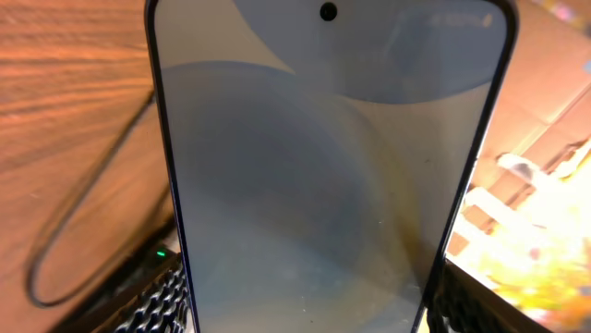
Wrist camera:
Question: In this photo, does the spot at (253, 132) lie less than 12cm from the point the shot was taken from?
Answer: yes

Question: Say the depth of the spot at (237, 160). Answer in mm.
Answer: I'd say 70mm.

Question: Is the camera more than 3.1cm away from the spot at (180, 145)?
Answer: yes

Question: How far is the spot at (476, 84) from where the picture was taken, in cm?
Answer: Its depth is about 6.1cm.

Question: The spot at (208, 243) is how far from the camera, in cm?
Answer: That's 7.9cm.

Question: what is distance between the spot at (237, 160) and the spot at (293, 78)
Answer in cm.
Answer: Approximately 2.3cm.

